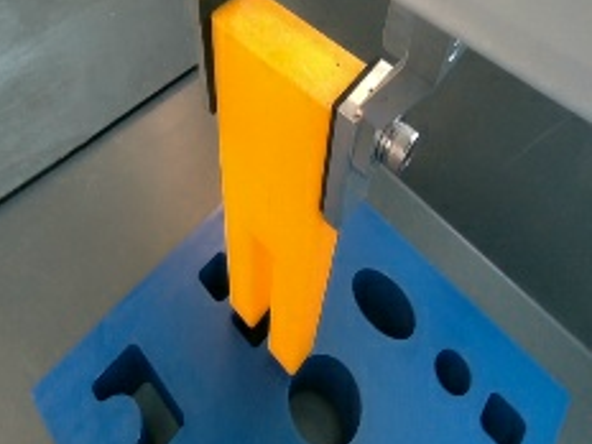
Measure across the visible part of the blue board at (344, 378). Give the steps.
Physical size ≈ 30.1 cm
Edge pixels: (44, 378), (549, 378)
Apparent size = 549 − 44 = 505 px
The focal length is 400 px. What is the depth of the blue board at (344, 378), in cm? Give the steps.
Depth = focal length × physical size / apparent size = 400 × 30.1 / 505 = 23.8 cm
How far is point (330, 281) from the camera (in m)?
0.265
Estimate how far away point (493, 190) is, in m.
0.324
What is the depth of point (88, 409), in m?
0.219
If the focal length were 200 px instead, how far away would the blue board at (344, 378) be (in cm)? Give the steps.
Depth = focal length × physical size / apparent size = 200 × 30.1 / 505 = 11.9 cm
